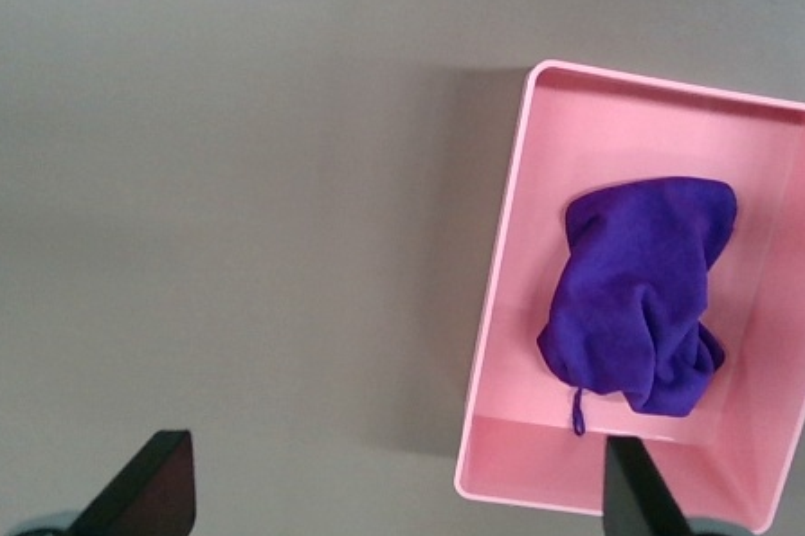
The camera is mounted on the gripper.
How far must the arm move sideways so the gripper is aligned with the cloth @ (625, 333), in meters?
Right by 0.146 meters
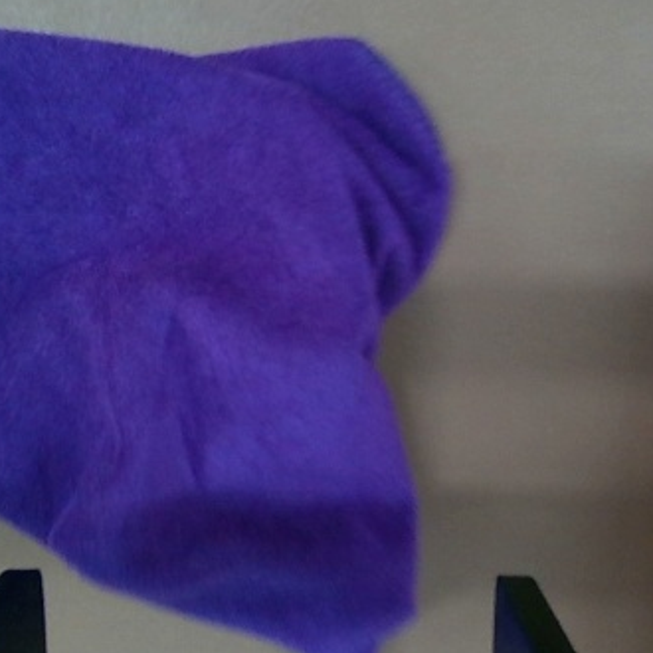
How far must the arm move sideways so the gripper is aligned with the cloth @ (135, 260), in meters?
Left by 0.046 meters
